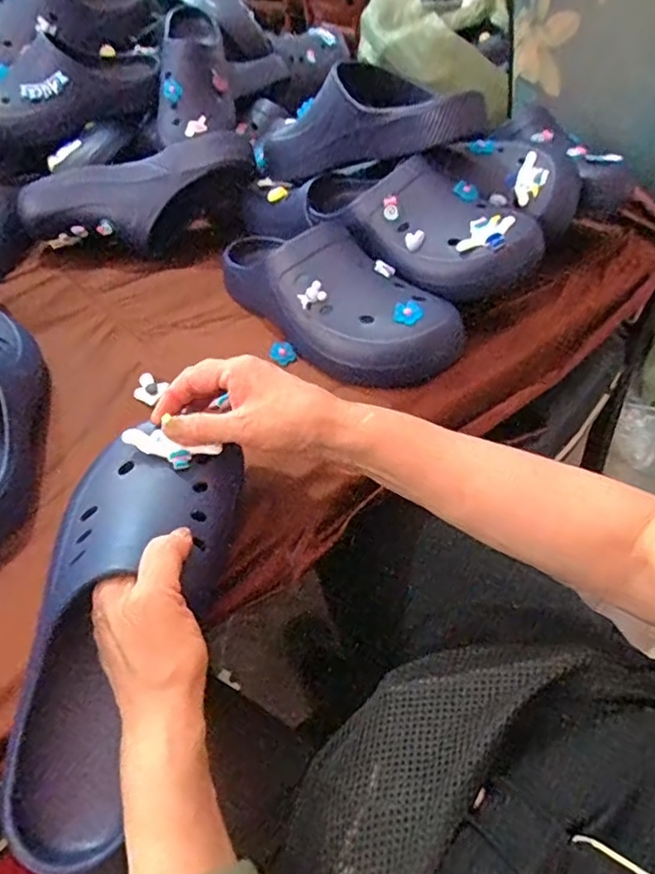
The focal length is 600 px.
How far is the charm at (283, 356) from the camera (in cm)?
59.8
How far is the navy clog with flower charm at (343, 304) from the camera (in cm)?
60.5
